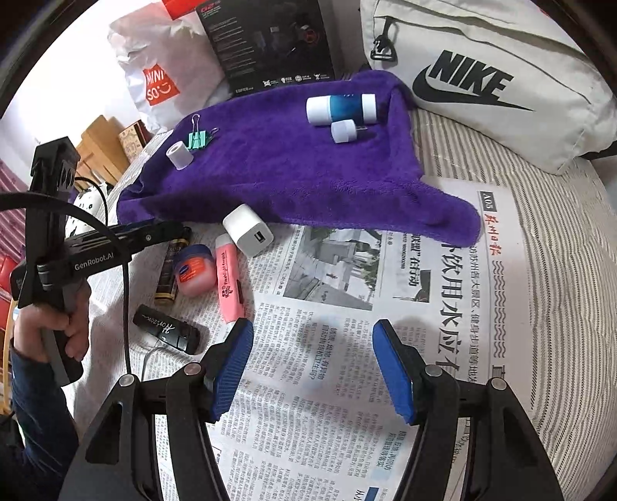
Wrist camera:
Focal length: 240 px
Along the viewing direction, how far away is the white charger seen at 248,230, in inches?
I'd say 6.3 in.
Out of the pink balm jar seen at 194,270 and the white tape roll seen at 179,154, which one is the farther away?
It's the white tape roll.
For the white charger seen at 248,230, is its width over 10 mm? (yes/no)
Yes.
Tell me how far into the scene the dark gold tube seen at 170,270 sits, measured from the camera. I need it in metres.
Approximately 0.182 m.
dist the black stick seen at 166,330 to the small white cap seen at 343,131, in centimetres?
Estimated: 23.3 cm.
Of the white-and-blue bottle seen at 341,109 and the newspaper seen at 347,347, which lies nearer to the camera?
That would be the newspaper.
